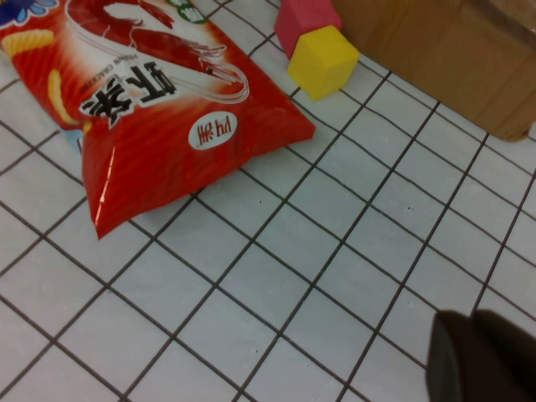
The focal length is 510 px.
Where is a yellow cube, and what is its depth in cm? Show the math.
Position in the image: (324, 58)
Endpoints: (297, 84), (345, 39)
Size in the image = √((345 − 297)² + (84 − 39)²) = 66 px
Real size ≈ 4.7 cm
Depth = focal length × real size / size in the image = 510 × 4.7 / 66 = 36.3 cm
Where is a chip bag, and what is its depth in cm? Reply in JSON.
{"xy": [170, 104], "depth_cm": 27.4}
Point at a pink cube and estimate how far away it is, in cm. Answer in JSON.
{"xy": [300, 17], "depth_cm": 37.5}
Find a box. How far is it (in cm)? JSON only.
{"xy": [464, 50], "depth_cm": 37.3}
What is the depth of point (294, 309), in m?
0.306
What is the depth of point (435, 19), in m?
0.366
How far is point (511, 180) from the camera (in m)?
0.398
